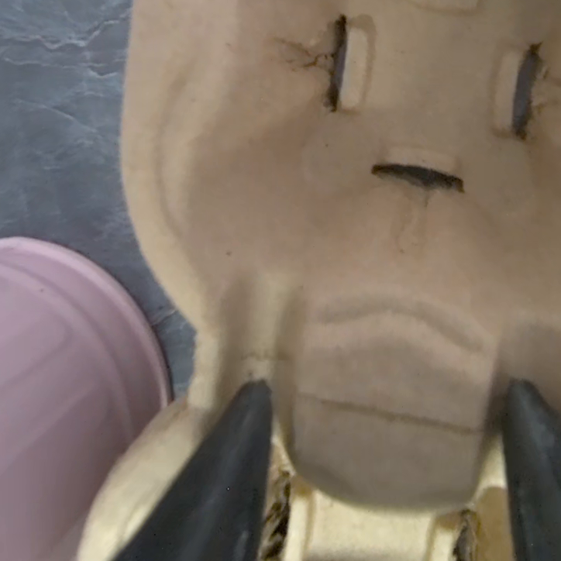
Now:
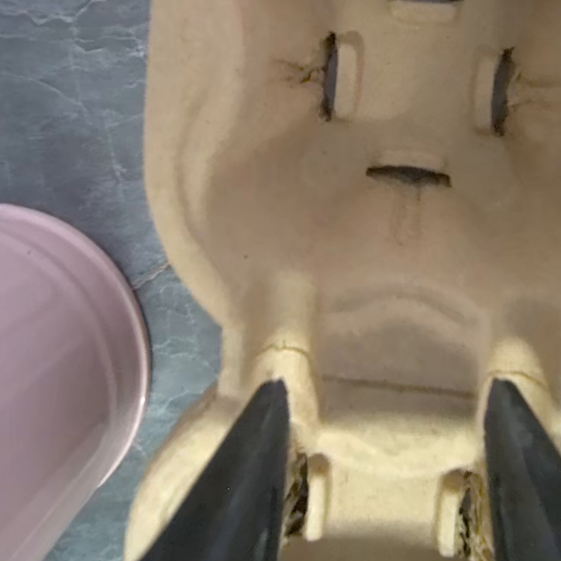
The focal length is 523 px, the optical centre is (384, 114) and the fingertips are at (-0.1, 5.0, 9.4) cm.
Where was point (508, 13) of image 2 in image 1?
[537, 4]
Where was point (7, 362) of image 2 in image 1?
[11, 416]
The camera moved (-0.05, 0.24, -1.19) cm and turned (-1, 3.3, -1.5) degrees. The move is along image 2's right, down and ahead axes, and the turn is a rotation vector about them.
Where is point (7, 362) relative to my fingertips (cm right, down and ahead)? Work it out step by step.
In image 1: (11, 416)
Lens distortion: small
Corrected for the turn = (11, 416) rotated by (1, -3.3, 1.5) degrees = (-40, 407)
Parallax in x = -40 - 7 = -47 px
Pixels from centre = -40 - 384 = -424 px
Depth = (focal length * move right - pixels from centre * move ahead) / parallax = (523 * (-0.05) - (-424) * (-1.19)) / (-47) = (-26.15 - 504.56) / (-47) = -530.71 / (-47) = 11.3 cm
Right of the camera ≈ -8.2 cm
Down from the camera ≈ 5.0 cm
From the fingertips = (right, down, depth) - fingertips = (-8.2, 5.0, 11.3) - (-0.1, 5.0, 9.4) = (-8.1, 0.0, 1.9) cm
Between the fingers? no
